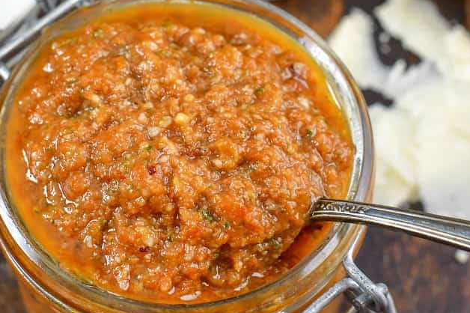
Estimate the distance from the camera to the red pesto sauce.
A) 9 centimetres
B) 62 centimetres
C) 33 centimetres
D) 17 centimetres
Answer:
C)
how far away is the red pesto sauce at (175,150) from the point at (397,244)
A) 12 centimetres
B) 25 centimetres
C) 5 centimetres
D) 2 centimetres
Answer:
A)
From the camera, how far is the point at (169,143)?
A) 62 centimetres
B) 17 centimetres
C) 33 centimetres
D) 116 centimetres
Answer:
C)
How far is the point at (11,4) from the point at (432,151)?
A) 10 centimetres
B) 7 centimetres
C) 14 centimetres
Answer:
C)
How far away from the viewer does the point at (432,151) sit?
A) 44 centimetres
B) 65 centimetres
Answer:
A)
